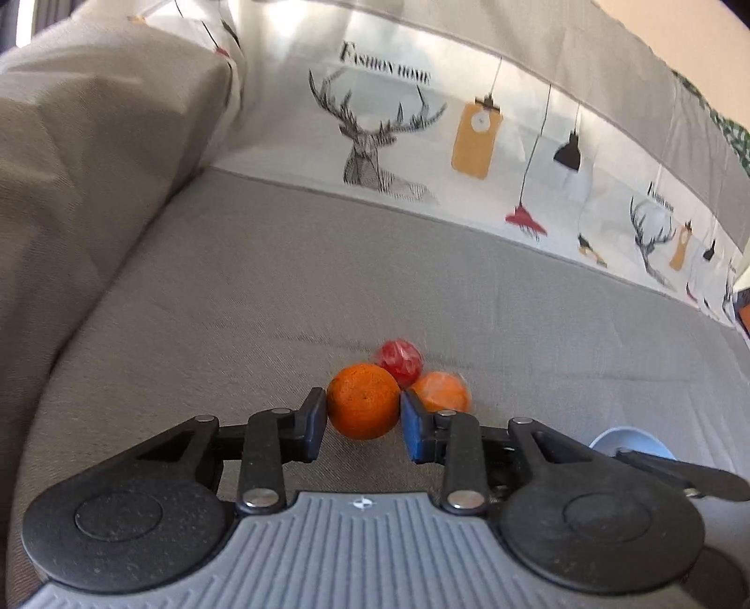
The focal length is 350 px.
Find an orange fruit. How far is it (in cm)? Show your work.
Pixel: (363, 394)
Edges: (363, 363), (363, 439)
Span in pixels = 439 - 363 = 76 px
Real span ~ 3.3 cm
Depth = focal length * real span / span in pixels = 350 * 3.3 / 76 = 15.2 cm
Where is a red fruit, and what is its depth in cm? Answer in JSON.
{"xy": [397, 356], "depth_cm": 20.9}
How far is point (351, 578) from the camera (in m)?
0.042
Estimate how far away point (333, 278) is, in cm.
27.6
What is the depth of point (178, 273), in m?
0.223
